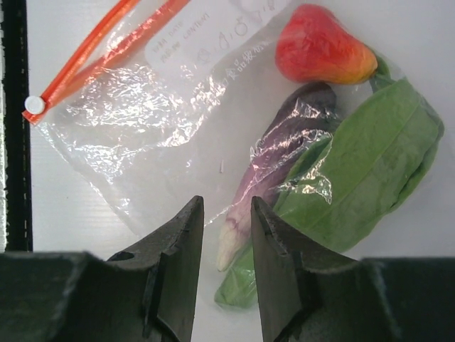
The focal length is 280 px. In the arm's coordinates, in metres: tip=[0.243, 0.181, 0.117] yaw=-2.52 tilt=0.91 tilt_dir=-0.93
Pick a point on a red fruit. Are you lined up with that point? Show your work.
Red fruit: at (316, 50)
Where the gripper would land if lowered straight down: (229, 190)
Offset right in the image ≈ 0.065 m
Offset up in the image ≈ 0.106 m
Image right, in the arm's axes = (cos(yaw), sin(yaw)) = (cos(-2.52), sin(-2.52)) = (-0.813, -0.582)
Image up, in the arm's axes = (-sin(yaw), cos(yaw)) = (0.582, -0.813)
Move = offset right × image right + offset up × image up = 0.065 × (-0.813, -0.582) + 0.106 × (0.582, -0.813) = (0.009, -0.124) m
Goal = tip + move = (0.243, 0.181) + (0.009, -0.124) = (0.252, 0.057) m
Distance to move = √(0.009² + (-0.124)²) = 0.124 m
Lined up (within 0.02 m)? 0.124 ≥ 0.02, so no
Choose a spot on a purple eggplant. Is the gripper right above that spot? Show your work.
Purple eggplant: at (307, 117)
Where the gripper would land if lowered straight down: (229, 190)
Offset right in the image ≈ 0.061 m
Offset up in the image ≈ 0.059 m
Image right, in the arm's axes = (cos(yaw), sin(yaw)) = (cos(-2.52), sin(-2.52)) = (-0.813, -0.582)
Image up, in the arm's axes = (-sin(yaw), cos(yaw)) = (0.582, -0.813)
Move = offset right × image right + offset up × image up = 0.061 × (-0.813, -0.582) + 0.059 × (0.582, -0.813) = (-0.015, -0.083) m
Goal = tip + move = (0.243, 0.181) + (-0.015, -0.083) = (0.228, 0.098) m
Distance to move = √((-0.015)² + (-0.083)²) = 0.084 m
Lined up (within 0.02 m)? 0.084 ≥ 0.02, so no
